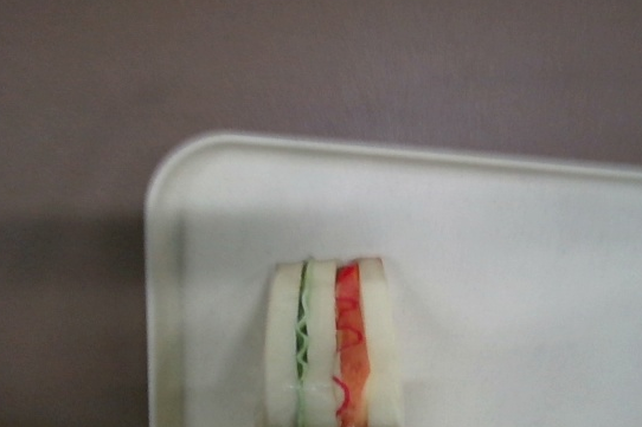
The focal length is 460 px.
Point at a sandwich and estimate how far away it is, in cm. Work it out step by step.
Position in the image: (333, 389)
Opposite edges: (264, 400), (400, 400)
Apparent size = 400 - 264 = 136 px
Physical size: about 4.6 cm
Depth = focal length * physical size / apparent size = 460 * 4.6 / 136 = 15.6 cm
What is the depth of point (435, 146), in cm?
20.6
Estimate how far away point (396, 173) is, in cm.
20.5
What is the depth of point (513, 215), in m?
0.215
